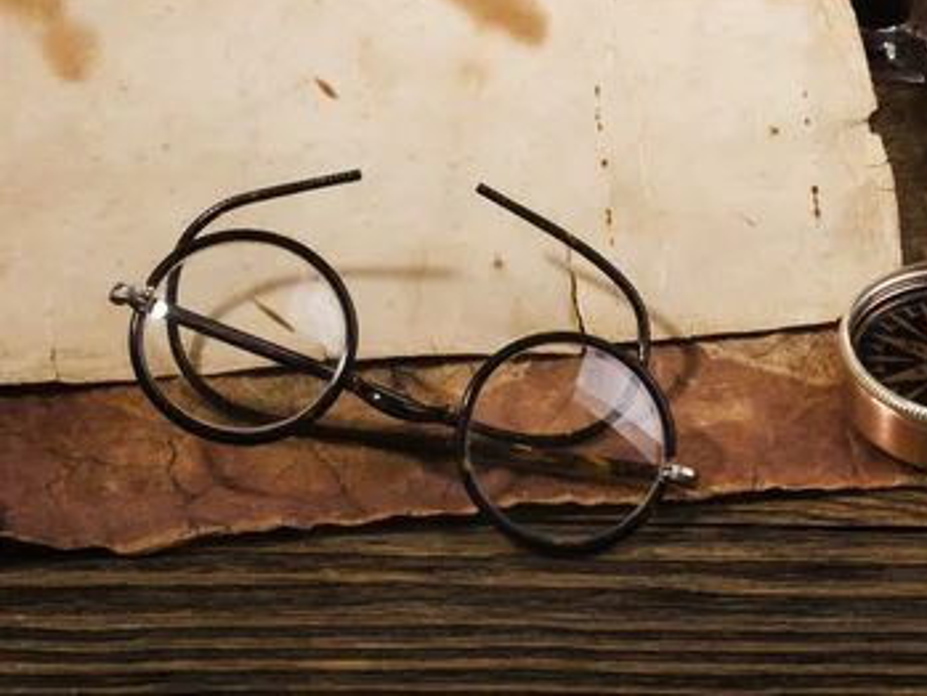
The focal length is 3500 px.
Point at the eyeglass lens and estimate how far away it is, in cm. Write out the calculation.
Pixel: (564, 442)
Endpoints: (479, 389), (652, 495)
Size in pixels = √((652 - 479)² + (495 - 389)²) = 203 px
True size ≈ 4.3 cm
Distance from the camera = focal length · true size / size in pixels = 3500 · 4.3 / 203 = 74.1 cm
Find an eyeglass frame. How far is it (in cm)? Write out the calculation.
Pixel: (375, 389)
Endpoints: (115, 288), (694, 474)
Size in pixels = √((694 - 115)² + (474 - 288)²) = 608 px
True size ≈ 12.9 cm
Distance from the camera = focal length · true size / size in pixels = 3500 · 12.9 / 608 = 74.3 cm
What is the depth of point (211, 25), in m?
0.806
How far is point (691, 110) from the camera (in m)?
0.800
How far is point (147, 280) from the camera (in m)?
0.760
